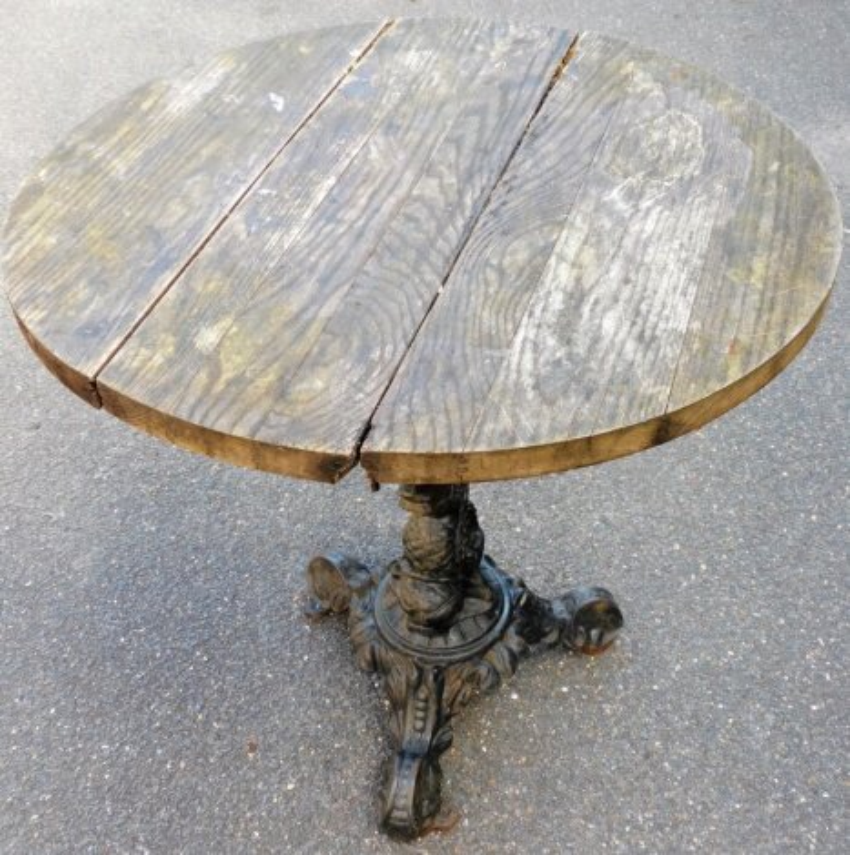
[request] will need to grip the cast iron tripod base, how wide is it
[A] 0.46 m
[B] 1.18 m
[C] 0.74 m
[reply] [A] 0.46 m
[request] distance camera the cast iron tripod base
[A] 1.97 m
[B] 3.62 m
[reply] [A] 1.97 m
